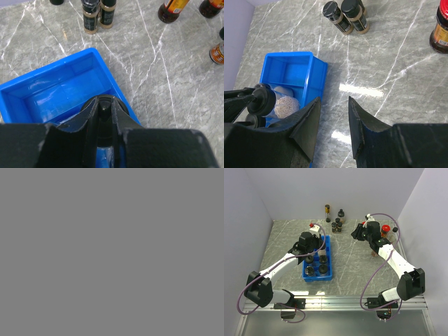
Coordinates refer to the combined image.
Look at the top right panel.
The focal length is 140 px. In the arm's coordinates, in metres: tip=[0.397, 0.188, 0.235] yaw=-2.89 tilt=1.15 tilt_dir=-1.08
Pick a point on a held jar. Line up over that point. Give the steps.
Held jar: at (280, 104)
Spot straight below the gripper: (379, 108)
Gap right in the picture ≈ -0.194 m
Gap up in the picture ≈ 0.007 m
Picture right, in the arm's axes = (cos(yaw), sin(yaw)) = (cos(-2.89), sin(-2.89)) = (-0.969, -0.249)
Picture up, in the arm's axes = (-sin(yaw), cos(yaw)) = (0.249, -0.969)
Move = gap right × picture right + gap up × picture up = -0.194 × (-0.969, -0.249) + 0.007 × (0.249, -0.969) = (0.190, 0.042) m
Target = tip + move = (0.397, 0.188) + (0.190, 0.042) = (0.587, 0.230) m
Length of the move = √(0.190² + 0.042²) = 0.195 m
Already lined up (within 0.02 m)? 0.195 ≥ 0.02, so no
